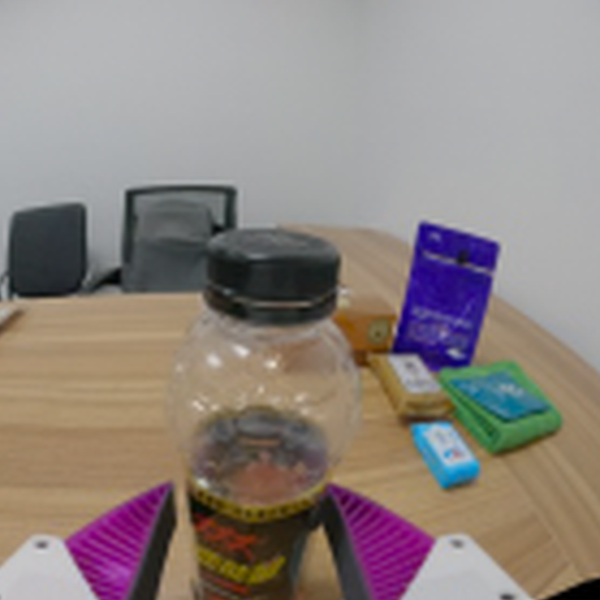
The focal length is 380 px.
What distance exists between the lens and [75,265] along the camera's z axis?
1337 mm

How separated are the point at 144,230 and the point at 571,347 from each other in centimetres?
131.6

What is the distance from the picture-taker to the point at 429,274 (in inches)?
19.79

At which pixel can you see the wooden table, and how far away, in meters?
[71, 429], 0.313 meters

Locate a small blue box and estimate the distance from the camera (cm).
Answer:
(446, 455), 32.0 cm

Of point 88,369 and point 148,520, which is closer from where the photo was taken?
point 148,520

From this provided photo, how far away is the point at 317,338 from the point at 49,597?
0.352ft

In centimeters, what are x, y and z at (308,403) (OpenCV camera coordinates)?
(0.3, 3.1, 11.2)

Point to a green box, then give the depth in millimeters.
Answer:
[511,438], 349 millimeters

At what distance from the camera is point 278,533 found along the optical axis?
12.4 cm

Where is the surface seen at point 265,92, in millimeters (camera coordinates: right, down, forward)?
(-131, -992, 1593)

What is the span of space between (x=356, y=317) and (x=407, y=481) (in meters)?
0.219

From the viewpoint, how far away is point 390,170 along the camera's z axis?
151.9 cm

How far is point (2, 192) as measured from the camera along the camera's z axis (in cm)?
138.0

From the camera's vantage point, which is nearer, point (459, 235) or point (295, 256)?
point (295, 256)

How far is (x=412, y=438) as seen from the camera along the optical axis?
373mm

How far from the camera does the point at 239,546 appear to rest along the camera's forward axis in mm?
124

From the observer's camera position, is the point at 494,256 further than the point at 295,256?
Yes

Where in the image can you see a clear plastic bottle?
(269, 429)

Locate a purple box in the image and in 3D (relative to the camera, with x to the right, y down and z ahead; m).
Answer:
[446,291], at (0.204, -0.016, 0.497)

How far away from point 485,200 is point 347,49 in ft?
3.845

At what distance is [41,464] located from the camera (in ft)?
0.853
